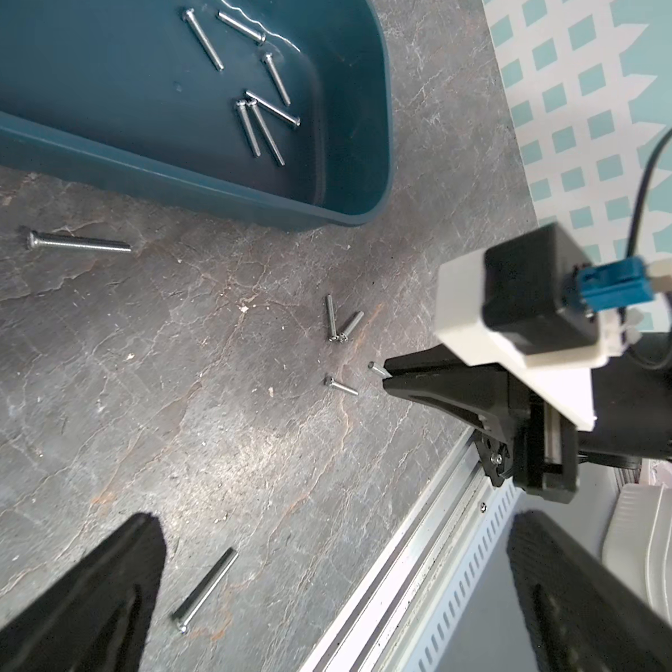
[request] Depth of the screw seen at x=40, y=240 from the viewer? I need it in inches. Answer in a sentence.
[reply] The screw seen at x=40, y=240 is at a depth of 6.8 inches.
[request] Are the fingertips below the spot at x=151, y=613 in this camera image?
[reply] No.
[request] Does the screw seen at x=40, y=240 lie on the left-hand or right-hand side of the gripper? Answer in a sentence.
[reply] The lateral correction needed for the screw seen at x=40, y=240 is to the left.
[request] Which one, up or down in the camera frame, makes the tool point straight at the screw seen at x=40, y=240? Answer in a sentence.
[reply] To line up on the screw seen at x=40, y=240, the camera view shows the gripper should go up.
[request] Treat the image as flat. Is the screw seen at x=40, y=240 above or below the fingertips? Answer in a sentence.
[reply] The screw seen at x=40, y=240 appears above the fingertips in the image.
